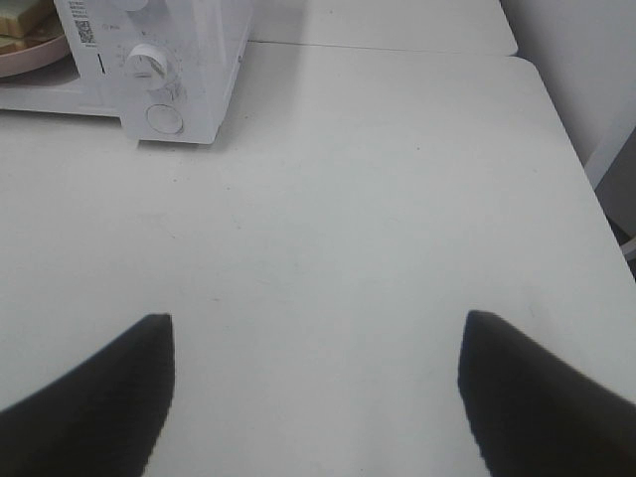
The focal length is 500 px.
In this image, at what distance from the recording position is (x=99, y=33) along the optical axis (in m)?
0.438

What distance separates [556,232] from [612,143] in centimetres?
16.2

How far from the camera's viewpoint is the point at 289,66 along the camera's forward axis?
663mm

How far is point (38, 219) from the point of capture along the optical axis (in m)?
0.469

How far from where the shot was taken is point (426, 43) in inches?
28.19

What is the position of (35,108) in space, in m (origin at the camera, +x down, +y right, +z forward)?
(-0.117, -0.298, 0.529)

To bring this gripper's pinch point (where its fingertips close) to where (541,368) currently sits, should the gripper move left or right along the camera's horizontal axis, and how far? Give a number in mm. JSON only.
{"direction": "right", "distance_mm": 40}

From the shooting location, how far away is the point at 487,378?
0.346 feet

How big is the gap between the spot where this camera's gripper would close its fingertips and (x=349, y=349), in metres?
0.277

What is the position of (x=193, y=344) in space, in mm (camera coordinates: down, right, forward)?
(97, -97, 387)

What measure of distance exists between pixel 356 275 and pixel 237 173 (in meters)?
0.176

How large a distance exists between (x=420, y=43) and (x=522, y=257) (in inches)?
15.31

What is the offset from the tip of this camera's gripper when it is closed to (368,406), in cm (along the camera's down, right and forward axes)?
(10.3, 3.6, 23.7)

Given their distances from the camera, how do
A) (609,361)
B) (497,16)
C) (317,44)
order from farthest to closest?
1. (497,16)
2. (317,44)
3. (609,361)

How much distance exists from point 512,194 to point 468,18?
0.385m

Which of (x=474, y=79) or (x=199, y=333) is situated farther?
(x=474, y=79)

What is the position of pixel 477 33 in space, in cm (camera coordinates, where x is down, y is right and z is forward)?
(-27.7, 23.7, 74.2)

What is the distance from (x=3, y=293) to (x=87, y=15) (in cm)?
24.3

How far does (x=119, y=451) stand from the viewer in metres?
0.089

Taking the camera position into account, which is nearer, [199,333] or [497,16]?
[199,333]

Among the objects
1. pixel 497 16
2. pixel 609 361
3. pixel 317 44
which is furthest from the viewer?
pixel 497 16

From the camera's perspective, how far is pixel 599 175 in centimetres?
59.5

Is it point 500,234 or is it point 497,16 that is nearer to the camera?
point 500,234

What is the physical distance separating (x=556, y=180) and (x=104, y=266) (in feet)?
1.498

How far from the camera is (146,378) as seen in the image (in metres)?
0.100

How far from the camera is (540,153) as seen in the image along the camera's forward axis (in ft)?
1.837

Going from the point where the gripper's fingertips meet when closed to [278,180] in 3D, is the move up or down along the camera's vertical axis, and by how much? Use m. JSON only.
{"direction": "up", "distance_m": 0.072}
